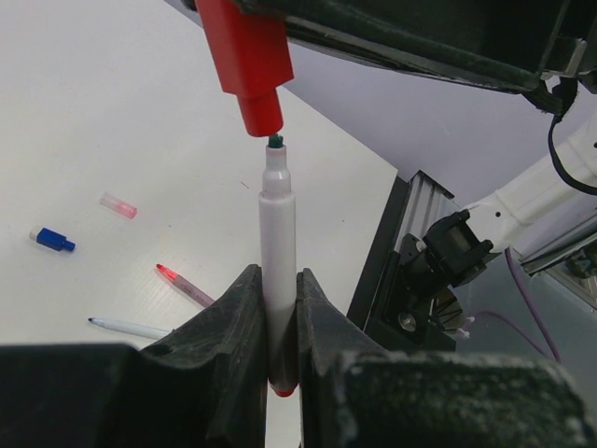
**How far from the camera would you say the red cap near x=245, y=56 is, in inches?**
About 3.2 inches.

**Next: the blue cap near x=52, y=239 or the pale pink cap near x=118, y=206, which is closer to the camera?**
The blue cap.

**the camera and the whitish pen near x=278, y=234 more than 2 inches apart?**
Yes.

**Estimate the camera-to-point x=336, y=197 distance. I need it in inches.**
About 26.2 inches.

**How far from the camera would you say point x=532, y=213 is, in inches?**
About 18.7 inches.

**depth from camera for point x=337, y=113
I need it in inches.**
About 32.6 inches.

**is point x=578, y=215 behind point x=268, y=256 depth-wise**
Yes.

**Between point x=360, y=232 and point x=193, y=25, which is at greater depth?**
Point x=193, y=25.

